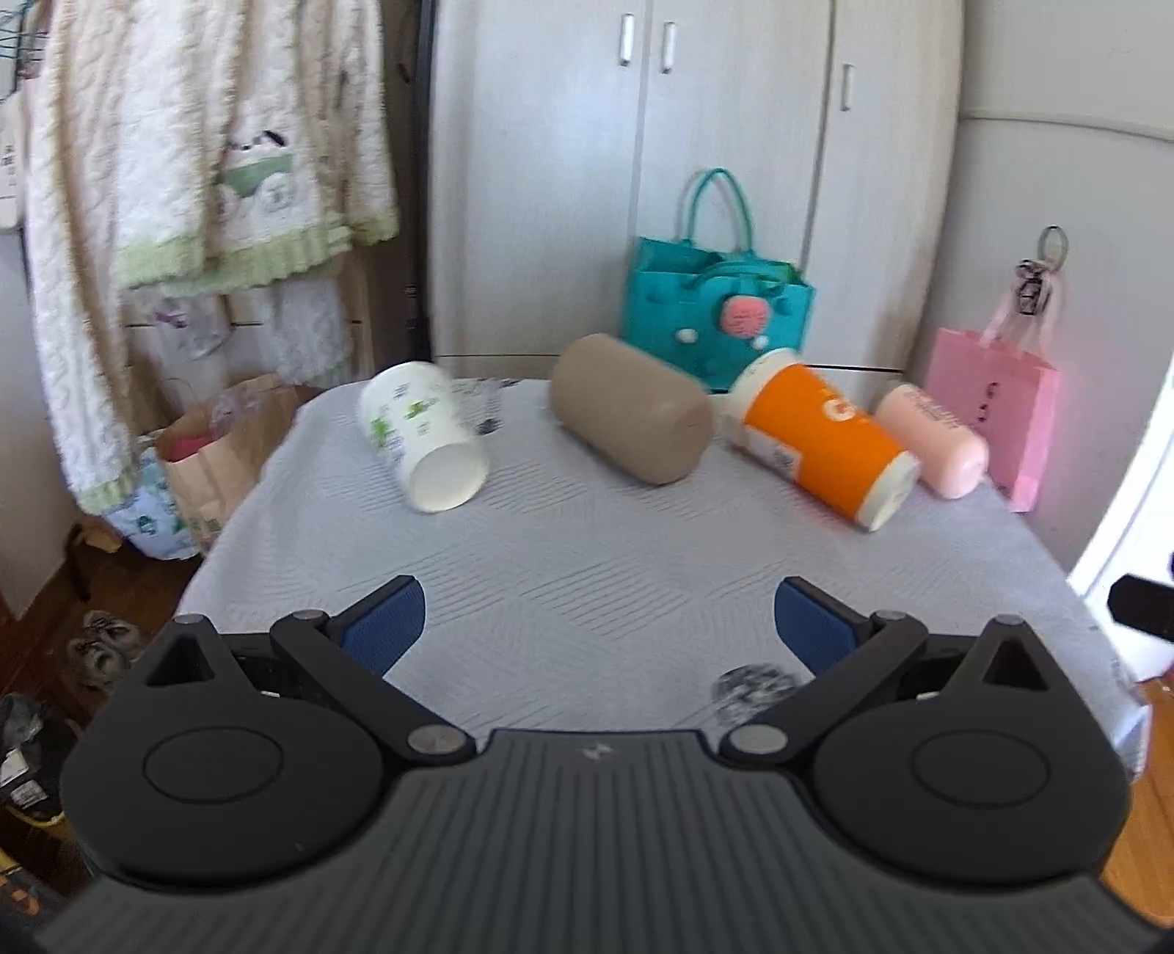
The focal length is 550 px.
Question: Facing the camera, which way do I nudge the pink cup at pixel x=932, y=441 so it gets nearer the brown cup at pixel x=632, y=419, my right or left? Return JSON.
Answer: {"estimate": "right"}

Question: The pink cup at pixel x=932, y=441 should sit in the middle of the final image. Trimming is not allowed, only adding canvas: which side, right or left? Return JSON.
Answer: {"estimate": "right"}

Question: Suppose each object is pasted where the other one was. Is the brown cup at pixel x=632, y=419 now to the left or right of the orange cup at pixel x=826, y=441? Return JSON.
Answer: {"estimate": "right"}

